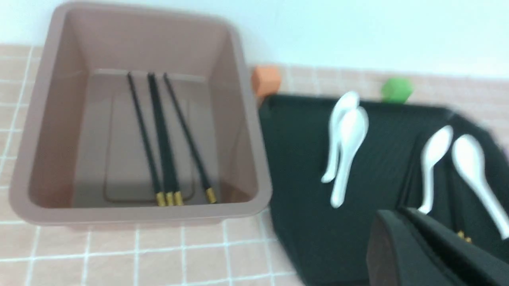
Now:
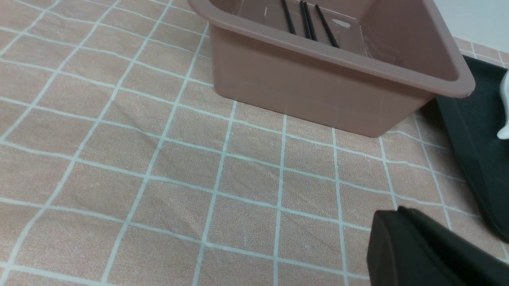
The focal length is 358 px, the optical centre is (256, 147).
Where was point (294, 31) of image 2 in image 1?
[144, 119]
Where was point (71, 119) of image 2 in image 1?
out of view
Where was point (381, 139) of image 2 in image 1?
[225, 221]
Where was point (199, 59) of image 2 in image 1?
hidden
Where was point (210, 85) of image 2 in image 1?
hidden
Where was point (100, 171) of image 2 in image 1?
out of view
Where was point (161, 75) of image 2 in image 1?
[14, 229]
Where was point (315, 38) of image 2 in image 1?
[165, 120]
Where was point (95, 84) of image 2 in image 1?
out of view
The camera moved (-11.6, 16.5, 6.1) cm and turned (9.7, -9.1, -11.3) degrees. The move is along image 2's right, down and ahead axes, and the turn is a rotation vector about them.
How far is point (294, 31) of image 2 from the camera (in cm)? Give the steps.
Same point in image 1: (144, 119)
Lens distortion: small
Corrected for the turn = (144, 119) rotated by (-9.7, 9.1, 11.3) degrees = (205, 164)
Disparity in y = 164 - 31 = 133 px
Pixels from centre = 164 - 147 = 17 px
Depth = (focal length * move down - pixels from centre * move ahead) / disparity = (358 * 16.5 - 17 * 6.1) / 133 = (5907 - 103.7) / 133 = 5803.3 / 133 = 43.6 cm
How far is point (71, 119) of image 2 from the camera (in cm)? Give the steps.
Same point in image 1: out of view, so can't triangulate
Estimated depth: about 26.0 cm
